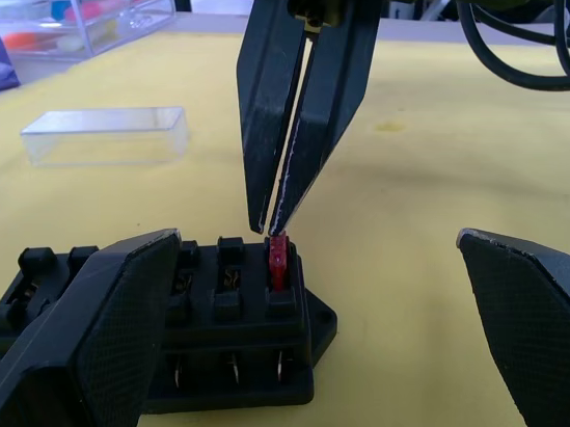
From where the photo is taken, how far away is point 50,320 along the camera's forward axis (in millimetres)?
61

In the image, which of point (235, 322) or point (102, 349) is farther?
point (235, 322)

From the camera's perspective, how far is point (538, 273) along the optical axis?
0.243ft

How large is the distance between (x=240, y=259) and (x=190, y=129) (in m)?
0.175

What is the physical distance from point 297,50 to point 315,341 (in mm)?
86

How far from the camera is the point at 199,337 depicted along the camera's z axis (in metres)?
0.115

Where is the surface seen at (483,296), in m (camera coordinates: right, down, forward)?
(0.044, 0.018, 0.091)

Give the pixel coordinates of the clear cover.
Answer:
[106,133]

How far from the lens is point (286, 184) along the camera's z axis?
98mm

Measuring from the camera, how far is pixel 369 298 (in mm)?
154

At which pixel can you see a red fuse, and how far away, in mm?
(278,262), 124 mm

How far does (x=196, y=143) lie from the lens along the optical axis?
267mm

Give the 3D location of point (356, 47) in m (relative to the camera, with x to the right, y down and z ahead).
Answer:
(0.018, -0.041, 0.101)

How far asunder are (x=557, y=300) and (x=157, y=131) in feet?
0.739

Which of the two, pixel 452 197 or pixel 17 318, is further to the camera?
pixel 452 197

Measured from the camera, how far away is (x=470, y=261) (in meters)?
0.098

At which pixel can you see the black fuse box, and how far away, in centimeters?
(218, 324), 11.4 centimeters

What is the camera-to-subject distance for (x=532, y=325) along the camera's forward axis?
72 millimetres

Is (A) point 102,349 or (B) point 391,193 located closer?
(A) point 102,349
